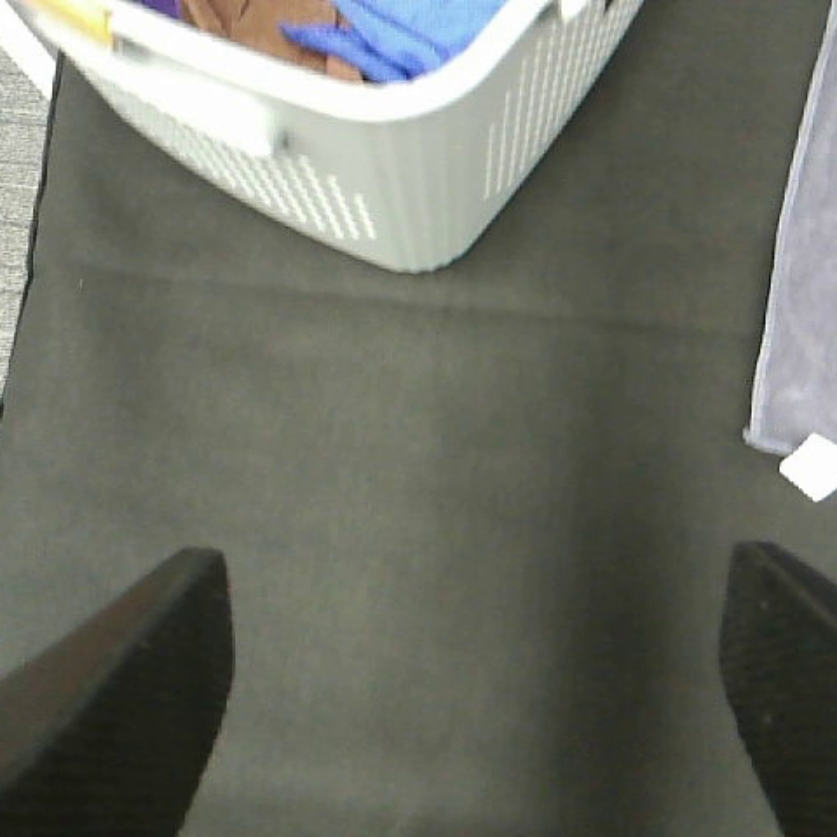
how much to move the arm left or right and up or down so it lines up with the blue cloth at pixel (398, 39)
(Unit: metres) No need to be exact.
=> 0.03 m to the left and 0.08 m up, then it's aligned.
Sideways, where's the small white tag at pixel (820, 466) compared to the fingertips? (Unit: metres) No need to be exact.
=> It's 0.18 m to the right.
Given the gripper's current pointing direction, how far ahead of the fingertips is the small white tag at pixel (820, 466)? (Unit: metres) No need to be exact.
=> The small white tag at pixel (820, 466) is 0.29 m ahead.
